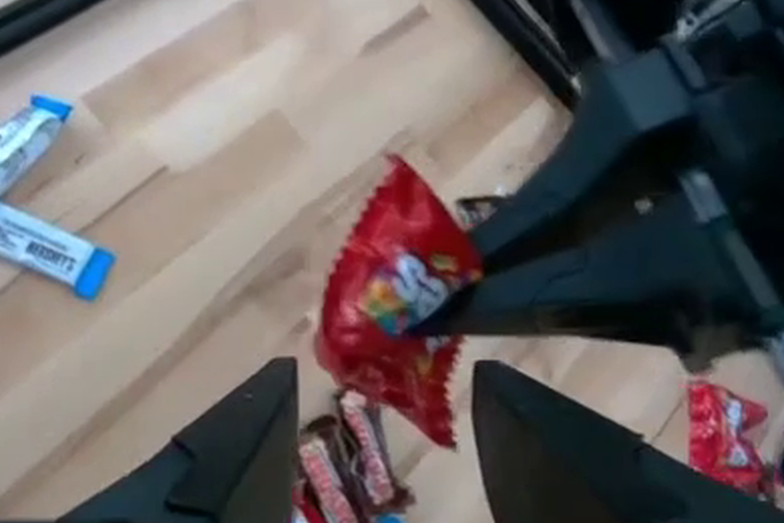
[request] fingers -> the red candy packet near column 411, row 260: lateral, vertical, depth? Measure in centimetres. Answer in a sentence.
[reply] To land the fingertips on the red candy packet near column 411, row 260, translate the gripper 1.0 centimetres to the right, 0.4 centimetres up and 5.3 centimetres forward.
